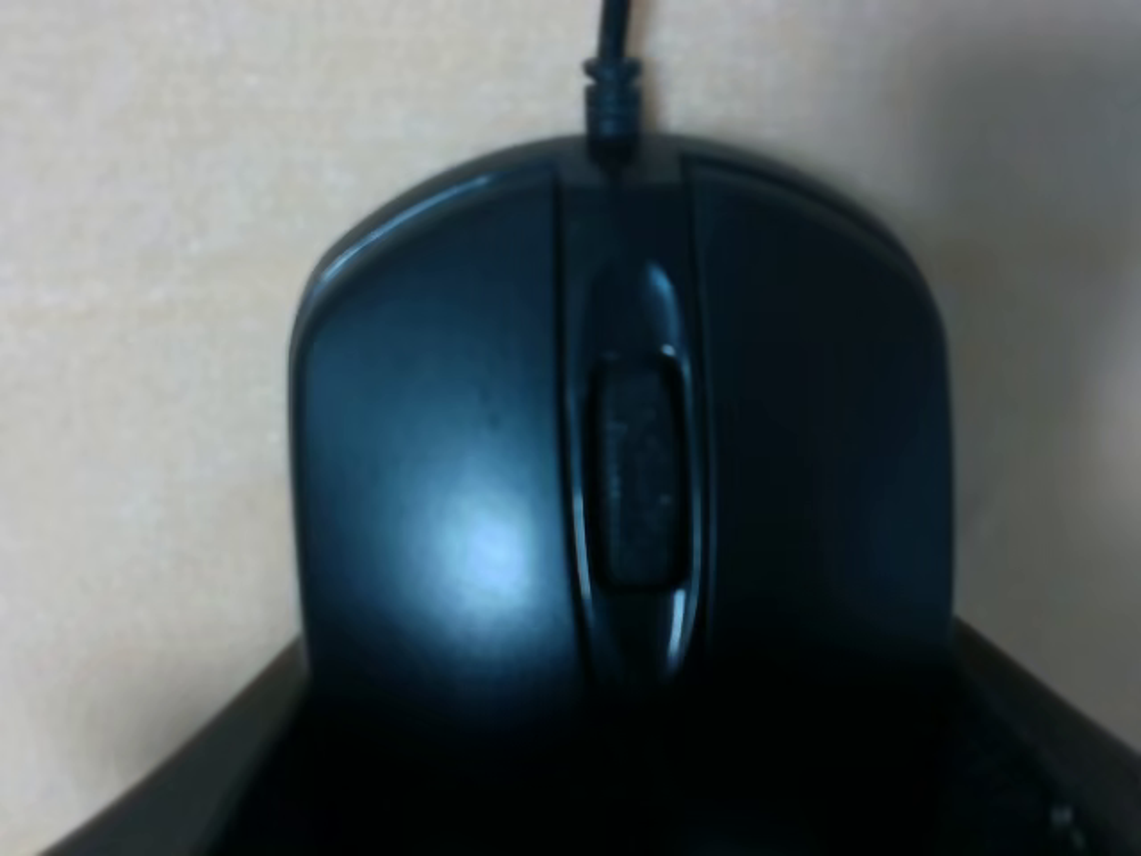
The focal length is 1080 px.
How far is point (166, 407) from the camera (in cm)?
11.4
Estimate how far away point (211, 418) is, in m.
0.115
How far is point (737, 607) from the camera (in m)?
0.089
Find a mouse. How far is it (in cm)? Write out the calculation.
Location: (619, 391)
Edge pixels: (291, 426), (949, 426)
Size in the image = 949 − 291 = 658 px
Real size ≈ 5.5 cm
Distance = focal length × real size ÷ size in the image = 1080 × 5.5 ÷ 658 = 9.0 cm
